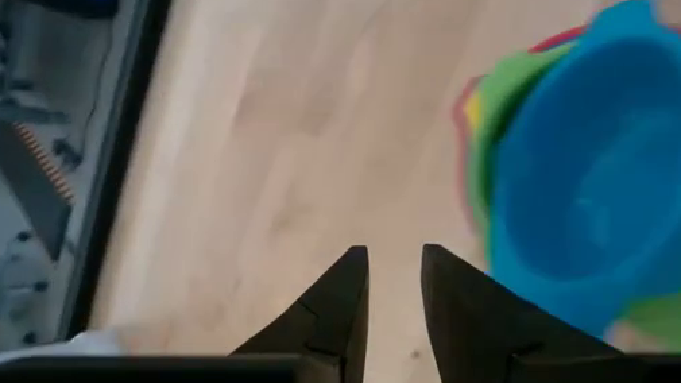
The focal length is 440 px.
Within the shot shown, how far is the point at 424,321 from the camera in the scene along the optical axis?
0.216m

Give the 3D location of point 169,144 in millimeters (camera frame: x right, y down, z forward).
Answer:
(-136, -37, 352)

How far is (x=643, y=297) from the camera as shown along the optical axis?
101 mm

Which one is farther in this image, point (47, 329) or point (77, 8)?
point (47, 329)

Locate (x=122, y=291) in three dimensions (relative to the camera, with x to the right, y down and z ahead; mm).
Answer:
(-196, 90, 398)

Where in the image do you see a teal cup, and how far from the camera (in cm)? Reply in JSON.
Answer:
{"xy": [631, 190], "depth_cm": 11.1}

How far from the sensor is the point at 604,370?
0.039 meters

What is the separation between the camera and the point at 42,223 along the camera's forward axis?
2.751 m

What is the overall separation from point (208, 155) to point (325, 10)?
13.6 cm

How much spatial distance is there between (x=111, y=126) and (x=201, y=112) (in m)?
0.102

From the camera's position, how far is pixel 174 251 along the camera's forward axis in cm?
34.8

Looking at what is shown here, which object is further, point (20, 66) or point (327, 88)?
point (20, 66)

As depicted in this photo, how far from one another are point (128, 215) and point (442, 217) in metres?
0.298

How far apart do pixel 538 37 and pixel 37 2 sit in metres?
2.369

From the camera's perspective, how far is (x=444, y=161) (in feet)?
0.688

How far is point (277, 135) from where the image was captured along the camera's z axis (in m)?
0.279

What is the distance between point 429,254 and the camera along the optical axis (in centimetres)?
10.0

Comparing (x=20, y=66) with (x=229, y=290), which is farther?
(x=20, y=66)
